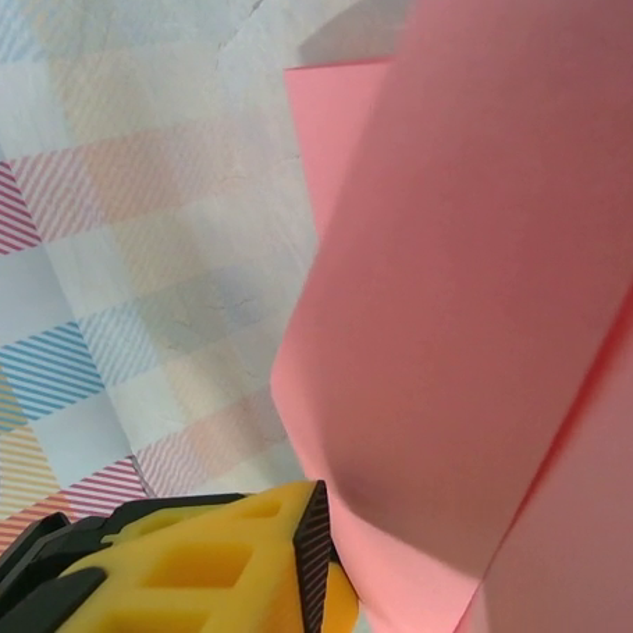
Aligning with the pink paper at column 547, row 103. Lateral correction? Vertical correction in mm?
Right: 16 millimetres, up: 66 millimetres.

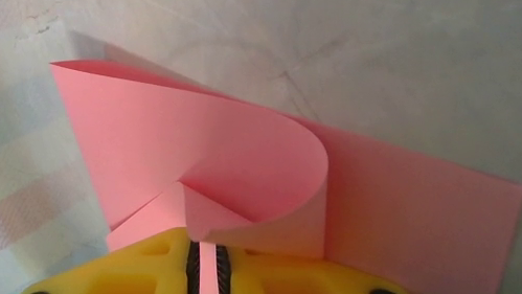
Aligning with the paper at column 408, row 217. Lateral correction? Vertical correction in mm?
Right: 27 millimetres, up: 32 millimetres.

